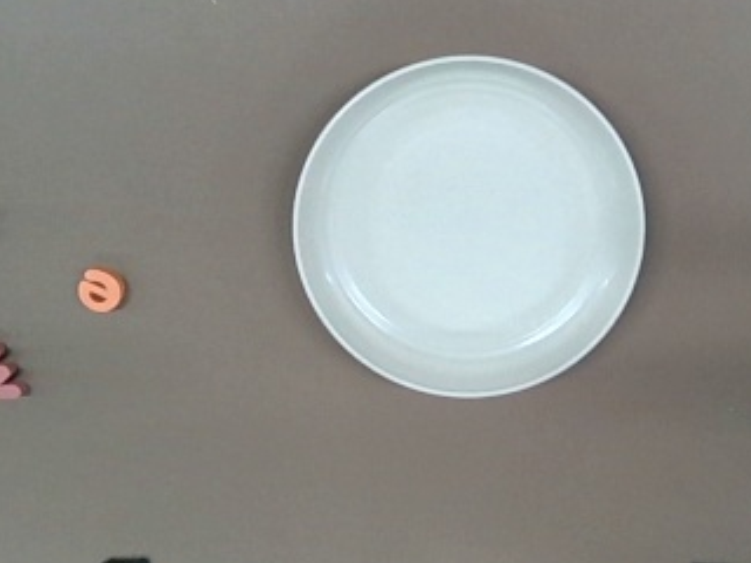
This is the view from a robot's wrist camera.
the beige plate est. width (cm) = 19.8
